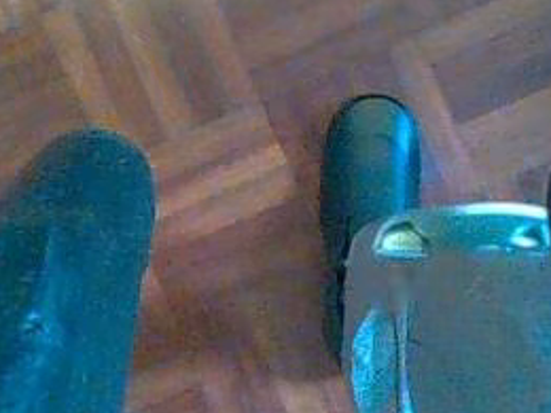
Operator: Guess how far point (32, 117) is from the lens.
a. 1.471 meters
b. 2.199 meters
c. 0.658 meters
d. 0.984 meters
Robot: c.
Operator: Point (107, 246) or point (441, 73), farther from camera?
a. point (107, 246)
b. point (441, 73)
Robot: b.
Operator: How far back from the lens is point (359, 41)?
a. 0.638 meters
b. 1.213 meters
c. 2.305 meters
d. 4.382 meters
Robot: a.
Operator: From the camera's point of view, is point (344, 41) more than 0.49 meters away?
a. No
b. Yes
Robot: b.
